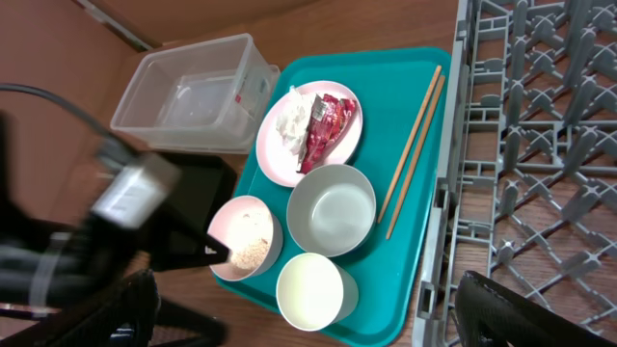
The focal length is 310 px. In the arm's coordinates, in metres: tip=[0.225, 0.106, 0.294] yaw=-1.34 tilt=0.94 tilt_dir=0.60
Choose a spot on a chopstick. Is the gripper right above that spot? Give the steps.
Chopstick: at (403, 193)
Spot straight below the gripper: (413, 304)
Error right in the picture ≈ -0.011 m
Error up in the picture ≈ 0.133 m
Picture right, in the arm's axes = (cos(yaw), sin(yaw)) = (cos(-1.34), sin(-1.34)) = (0.229, -0.973)
Picture up, in the arm's axes = (-sin(yaw), cos(yaw)) = (0.973, 0.229)
Move = error right * picture right + error up * picture up = -0.011 * (0.229, -0.973) + 0.133 * (0.973, 0.229) = (0.127, 0.041) m
New position = tip + move = (0.225, 0.106) + (0.127, 0.041) = (0.352, 0.147) m
Length of the move = sqrt(0.127^2 + 0.041^2) = 0.133 m
Lined up (within 0.02 m)? 0.133 >= 0.02, so no
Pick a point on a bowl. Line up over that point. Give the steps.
Bowl: at (331, 206)
Spot straight below the gripper: (413, 304)
Error right in the picture ≈ -0.110 m
Error up in the picture ≈ 0.129 m
Picture right, in the arm's axes = (cos(yaw), sin(yaw)) = (cos(-1.34), sin(-1.34)) = (0.229, -0.973)
Picture up, in the arm's axes = (-sin(yaw), cos(yaw)) = (0.973, 0.229)
Move = error right * picture right + error up * picture up = -0.110 * (0.229, -0.973) + 0.129 * (0.973, 0.229) = (0.100, 0.137) m
New position = tip + move = (0.225, 0.106) + (0.100, 0.137) = (0.325, 0.243) m
Length of the move = sqrt(0.100^2 + 0.137^2) = 0.170 m
Lined up before moving (within 0.02 m)? 0.170 >= 0.02, so no
